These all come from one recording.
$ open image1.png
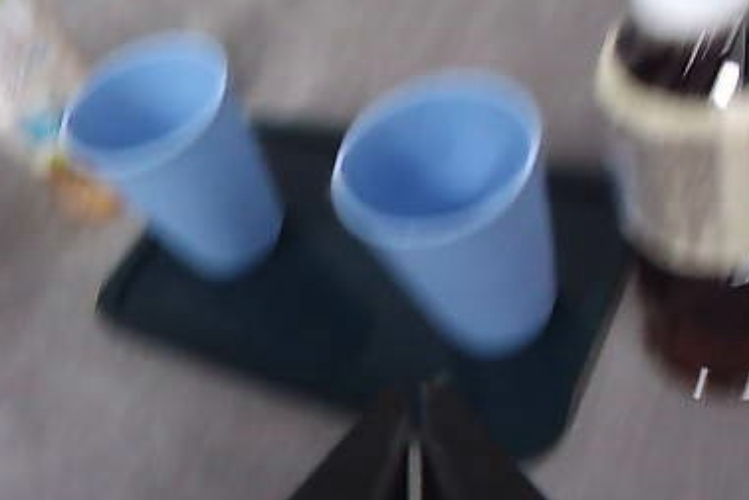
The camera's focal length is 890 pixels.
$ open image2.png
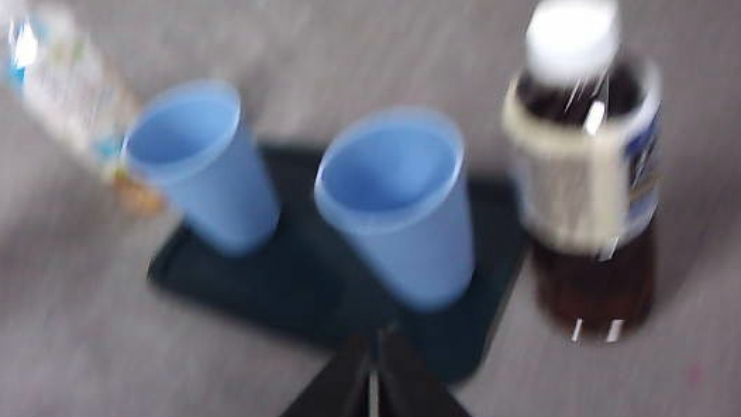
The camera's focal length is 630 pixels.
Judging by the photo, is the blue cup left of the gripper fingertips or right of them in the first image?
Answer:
left
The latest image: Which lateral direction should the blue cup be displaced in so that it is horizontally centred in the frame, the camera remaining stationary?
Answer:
right
